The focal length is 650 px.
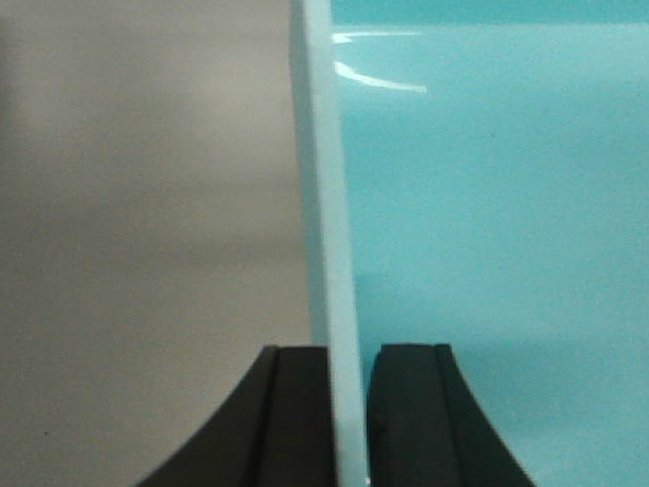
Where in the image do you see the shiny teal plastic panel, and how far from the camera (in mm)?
(570, 244), 202 mm

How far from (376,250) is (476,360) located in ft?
0.149

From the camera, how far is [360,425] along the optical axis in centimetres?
8.0

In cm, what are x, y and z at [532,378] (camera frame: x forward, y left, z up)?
(19.7, -6.3, -4.1)

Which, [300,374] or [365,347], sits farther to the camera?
[365,347]

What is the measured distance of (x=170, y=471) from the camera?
0.077m

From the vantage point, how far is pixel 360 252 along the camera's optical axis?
0.657 ft

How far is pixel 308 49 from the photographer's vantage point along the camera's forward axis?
95 mm

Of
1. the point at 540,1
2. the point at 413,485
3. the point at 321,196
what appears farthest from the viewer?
the point at 540,1

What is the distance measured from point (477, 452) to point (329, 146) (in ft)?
0.150

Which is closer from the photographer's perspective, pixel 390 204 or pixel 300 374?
pixel 300 374

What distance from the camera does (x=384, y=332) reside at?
198 millimetres

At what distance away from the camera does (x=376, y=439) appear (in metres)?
0.083

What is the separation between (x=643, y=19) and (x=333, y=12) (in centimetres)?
10.2

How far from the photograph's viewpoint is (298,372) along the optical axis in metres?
0.096

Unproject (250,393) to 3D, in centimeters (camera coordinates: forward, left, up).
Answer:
(9.3, 1.0, -2.1)

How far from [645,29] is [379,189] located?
0.344 feet

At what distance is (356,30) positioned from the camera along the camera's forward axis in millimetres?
205
